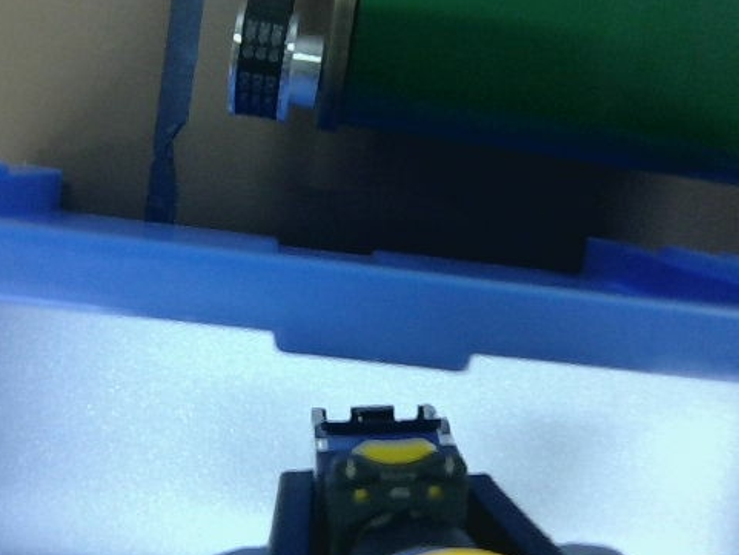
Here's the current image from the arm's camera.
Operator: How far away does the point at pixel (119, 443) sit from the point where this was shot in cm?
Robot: 22.2 cm
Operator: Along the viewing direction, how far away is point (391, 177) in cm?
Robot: 24.0 cm
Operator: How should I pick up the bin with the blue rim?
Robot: Hold it by the rim and keep it level.
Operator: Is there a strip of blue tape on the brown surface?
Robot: Yes, there is.
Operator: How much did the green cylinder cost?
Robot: The photo can't tell us what the green cylinder cost.
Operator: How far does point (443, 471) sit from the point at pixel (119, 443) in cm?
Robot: 12.8 cm
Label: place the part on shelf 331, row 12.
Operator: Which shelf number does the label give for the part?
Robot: The label says the part goes on shelf 331.
